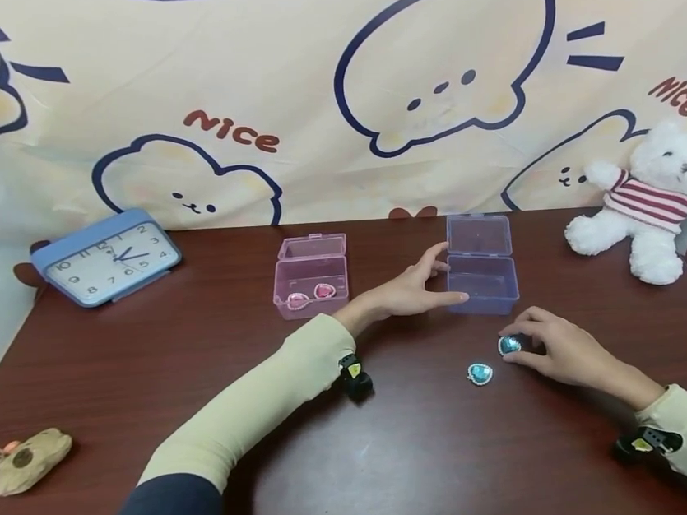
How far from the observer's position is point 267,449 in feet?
1.505

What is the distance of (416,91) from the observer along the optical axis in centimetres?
48.7

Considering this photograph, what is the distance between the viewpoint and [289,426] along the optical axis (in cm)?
47.5

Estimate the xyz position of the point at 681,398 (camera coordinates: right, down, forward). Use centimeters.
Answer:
(33.8, 15.8, 33.6)

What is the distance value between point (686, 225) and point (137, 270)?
872mm

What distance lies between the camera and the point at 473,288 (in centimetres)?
57.2

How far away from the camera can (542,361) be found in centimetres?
43.5

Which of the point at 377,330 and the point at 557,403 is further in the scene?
the point at 377,330

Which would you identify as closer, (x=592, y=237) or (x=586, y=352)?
(x=586, y=352)

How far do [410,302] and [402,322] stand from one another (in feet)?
0.314

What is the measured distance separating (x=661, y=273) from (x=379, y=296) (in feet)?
1.400

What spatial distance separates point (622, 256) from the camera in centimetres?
57.3

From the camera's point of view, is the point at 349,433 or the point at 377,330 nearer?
the point at 349,433

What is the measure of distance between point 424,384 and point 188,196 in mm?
455

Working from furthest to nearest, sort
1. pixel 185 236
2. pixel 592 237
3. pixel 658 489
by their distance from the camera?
pixel 185 236
pixel 592 237
pixel 658 489

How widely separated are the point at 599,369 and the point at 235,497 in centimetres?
41.9

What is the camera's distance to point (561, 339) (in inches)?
16.52

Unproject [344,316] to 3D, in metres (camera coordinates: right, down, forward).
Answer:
(0.002, 0.073, 0.447)

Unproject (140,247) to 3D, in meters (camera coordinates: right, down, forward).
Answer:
(-0.277, -0.014, 0.613)

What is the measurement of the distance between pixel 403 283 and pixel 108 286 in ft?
1.365

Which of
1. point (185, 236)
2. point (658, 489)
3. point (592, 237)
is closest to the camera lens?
point (658, 489)

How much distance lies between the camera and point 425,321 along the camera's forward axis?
55.2 cm

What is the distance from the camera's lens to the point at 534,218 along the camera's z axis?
2.239ft
